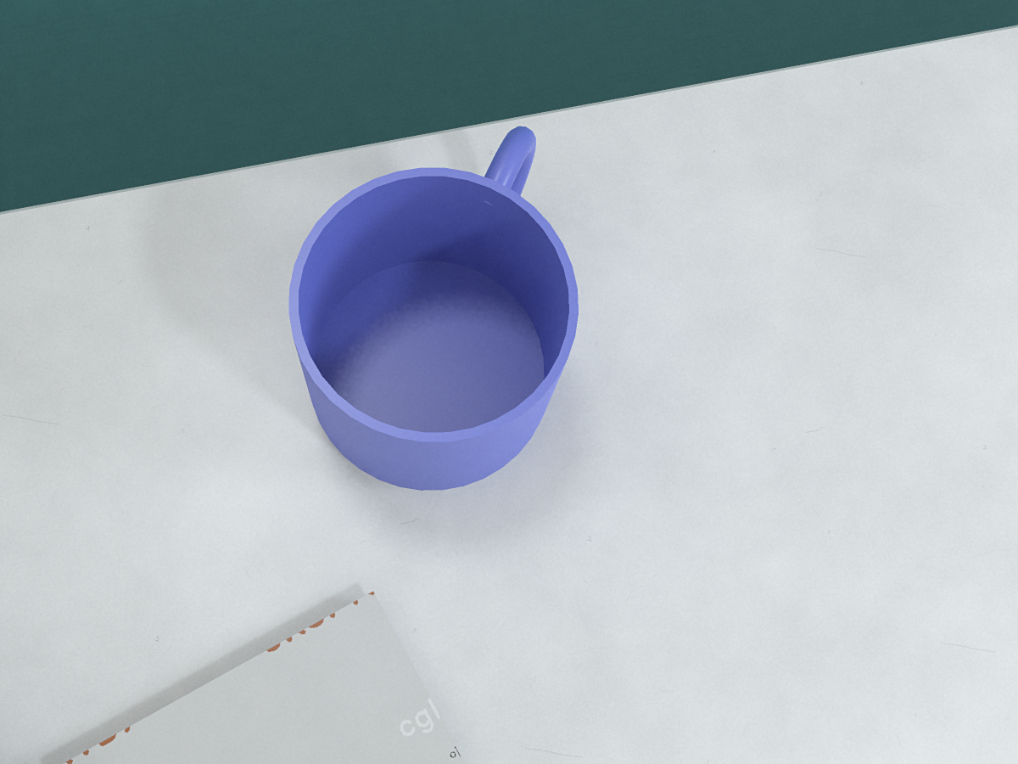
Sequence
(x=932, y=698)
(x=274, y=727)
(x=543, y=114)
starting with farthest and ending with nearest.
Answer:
(x=543, y=114) → (x=932, y=698) → (x=274, y=727)

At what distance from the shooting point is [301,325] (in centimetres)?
40.7

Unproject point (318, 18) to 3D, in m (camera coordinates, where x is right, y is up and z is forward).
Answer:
(-0.158, 0.302, 1.058)

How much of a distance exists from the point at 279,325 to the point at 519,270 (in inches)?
3.74

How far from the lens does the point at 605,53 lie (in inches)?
48.72

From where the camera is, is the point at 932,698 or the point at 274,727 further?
the point at 932,698

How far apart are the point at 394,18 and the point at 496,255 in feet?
2.239

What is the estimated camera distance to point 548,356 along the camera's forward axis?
46.4cm

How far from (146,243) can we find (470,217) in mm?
132

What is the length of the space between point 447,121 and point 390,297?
2.779ft

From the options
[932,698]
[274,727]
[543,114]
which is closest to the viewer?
[274,727]

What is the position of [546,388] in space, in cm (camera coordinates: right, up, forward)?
(1.2, -0.2, 39.7)

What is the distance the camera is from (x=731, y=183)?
511 mm

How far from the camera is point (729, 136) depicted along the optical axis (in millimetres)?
516

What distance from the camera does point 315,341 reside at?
0.463m

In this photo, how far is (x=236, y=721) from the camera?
43.3 centimetres

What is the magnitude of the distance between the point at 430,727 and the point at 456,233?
0.570 feet

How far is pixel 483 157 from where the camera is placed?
505 mm

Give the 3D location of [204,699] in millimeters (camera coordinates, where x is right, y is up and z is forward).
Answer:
(-104, -108, 434)

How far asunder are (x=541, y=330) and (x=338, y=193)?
9.9cm

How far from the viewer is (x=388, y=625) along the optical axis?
445mm

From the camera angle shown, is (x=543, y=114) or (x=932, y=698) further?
(x=543, y=114)
